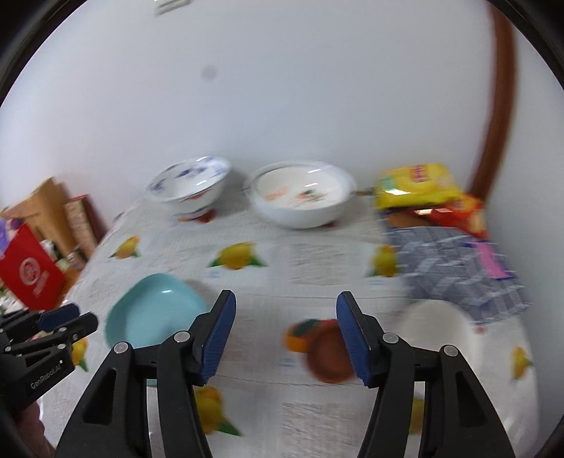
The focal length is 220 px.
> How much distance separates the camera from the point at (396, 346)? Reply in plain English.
The point at (396, 346) sits about 67 mm away.
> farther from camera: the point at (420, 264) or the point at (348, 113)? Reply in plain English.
The more distant is the point at (348, 113).
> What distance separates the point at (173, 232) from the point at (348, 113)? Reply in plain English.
442 mm
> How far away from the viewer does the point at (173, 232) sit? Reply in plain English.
It's roughly 392 mm from the lens.
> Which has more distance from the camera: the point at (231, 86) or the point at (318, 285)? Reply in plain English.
The more distant is the point at (231, 86).
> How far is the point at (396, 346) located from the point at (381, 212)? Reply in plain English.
That's roughly 402 mm.
